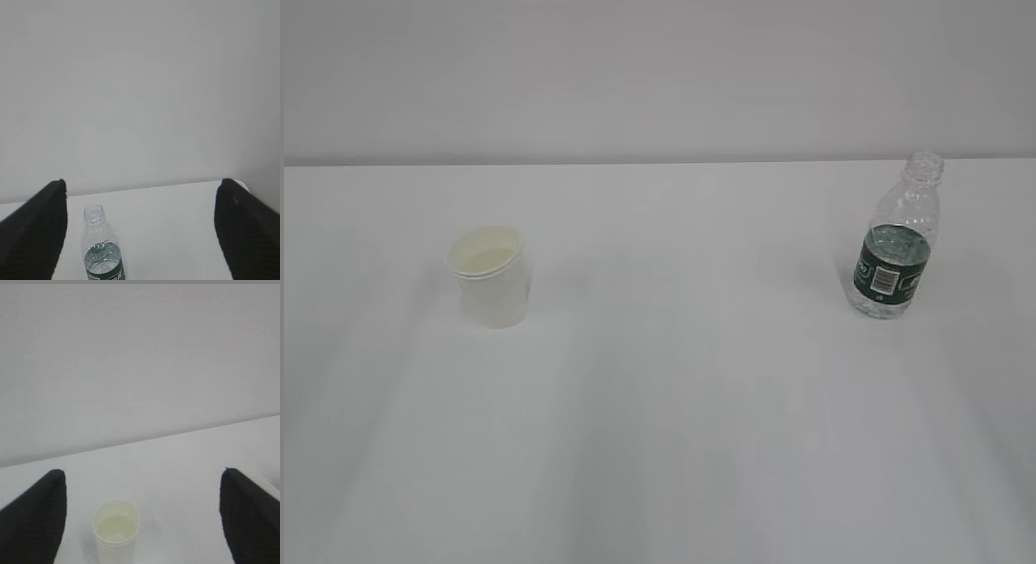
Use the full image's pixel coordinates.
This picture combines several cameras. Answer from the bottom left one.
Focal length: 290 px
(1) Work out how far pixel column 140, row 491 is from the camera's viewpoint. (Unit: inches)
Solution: around 23 in
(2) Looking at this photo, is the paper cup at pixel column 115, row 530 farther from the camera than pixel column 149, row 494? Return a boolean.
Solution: false
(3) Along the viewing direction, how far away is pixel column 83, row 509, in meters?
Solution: around 0.53 m
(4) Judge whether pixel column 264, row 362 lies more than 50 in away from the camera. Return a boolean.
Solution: false
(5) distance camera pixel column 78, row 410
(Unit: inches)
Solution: around 25 in
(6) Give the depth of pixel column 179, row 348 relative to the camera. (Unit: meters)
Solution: around 0.63 m
